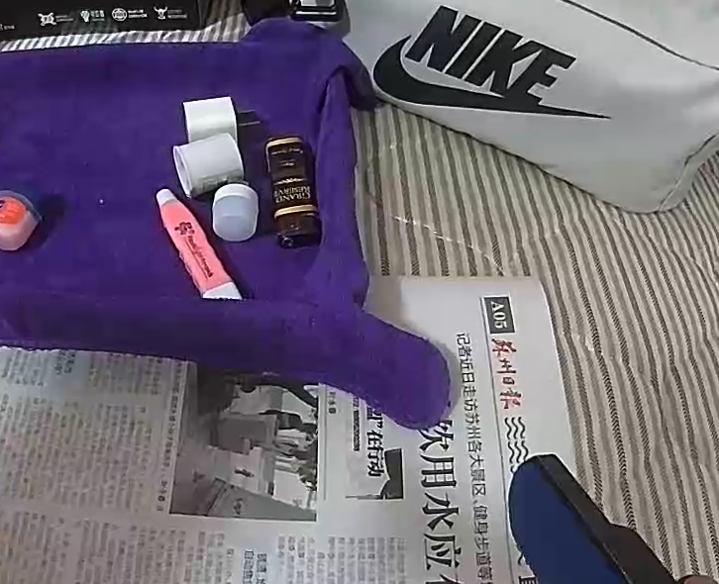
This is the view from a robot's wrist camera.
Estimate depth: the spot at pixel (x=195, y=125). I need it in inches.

about 12.9 in

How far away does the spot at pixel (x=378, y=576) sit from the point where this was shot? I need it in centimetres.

about 22.3 cm

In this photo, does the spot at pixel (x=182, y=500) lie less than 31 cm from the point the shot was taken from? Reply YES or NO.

YES

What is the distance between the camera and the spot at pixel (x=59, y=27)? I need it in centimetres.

about 42.0 cm

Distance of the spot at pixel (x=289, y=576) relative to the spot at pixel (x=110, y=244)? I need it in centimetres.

about 19.0 cm

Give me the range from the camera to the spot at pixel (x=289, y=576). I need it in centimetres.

about 21.9 cm

